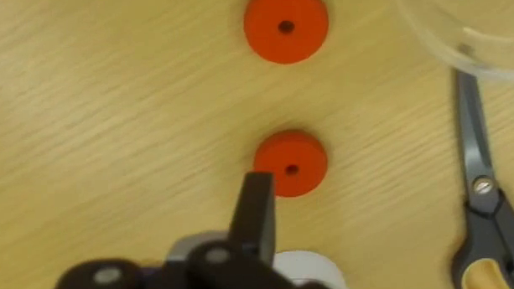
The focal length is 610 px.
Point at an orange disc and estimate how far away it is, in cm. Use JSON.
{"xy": [287, 23], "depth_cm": 27.2}
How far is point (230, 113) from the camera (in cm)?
29.7
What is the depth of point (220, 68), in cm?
28.4
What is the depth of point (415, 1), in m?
0.279
